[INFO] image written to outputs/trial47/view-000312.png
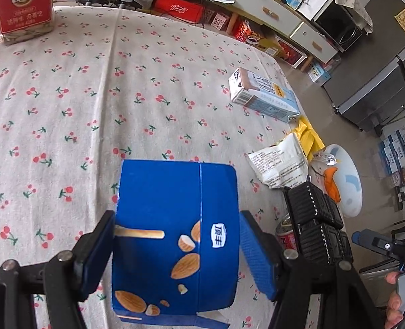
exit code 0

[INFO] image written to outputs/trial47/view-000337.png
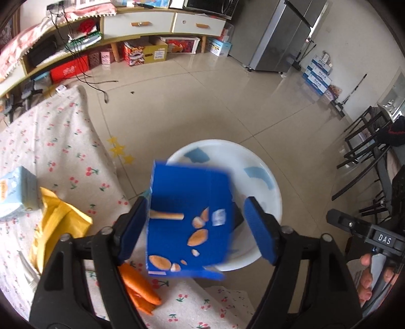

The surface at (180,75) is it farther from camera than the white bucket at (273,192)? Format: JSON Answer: {"answer": true}
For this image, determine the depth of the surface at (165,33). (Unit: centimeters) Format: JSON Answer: {"answer_cm": 80.5}
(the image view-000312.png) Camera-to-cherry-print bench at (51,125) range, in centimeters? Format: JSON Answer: {"answer_cm": 15.6}
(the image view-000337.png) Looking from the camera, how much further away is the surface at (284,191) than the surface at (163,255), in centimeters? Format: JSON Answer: {"answer_cm": 51.1}
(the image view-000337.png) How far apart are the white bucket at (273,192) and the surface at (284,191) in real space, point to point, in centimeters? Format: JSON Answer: {"answer_cm": 48.8}
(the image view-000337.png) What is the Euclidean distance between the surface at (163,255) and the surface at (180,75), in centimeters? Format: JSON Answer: {"answer_cm": 97.5}
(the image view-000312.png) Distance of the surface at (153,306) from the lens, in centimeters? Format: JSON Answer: {"answer_cm": 8.6}
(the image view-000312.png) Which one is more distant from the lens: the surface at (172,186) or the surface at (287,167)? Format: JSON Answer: {"answer": "surface at (287,167)"}
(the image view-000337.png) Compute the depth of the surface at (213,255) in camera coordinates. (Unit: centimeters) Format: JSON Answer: {"answer_cm": 10.4}
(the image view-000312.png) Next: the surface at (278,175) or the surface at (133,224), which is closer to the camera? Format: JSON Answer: {"answer": "surface at (133,224)"}
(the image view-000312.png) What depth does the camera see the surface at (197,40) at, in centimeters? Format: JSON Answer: {"answer_cm": 32.6}
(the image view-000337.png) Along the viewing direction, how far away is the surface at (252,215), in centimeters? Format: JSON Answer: {"answer_cm": 9.3}
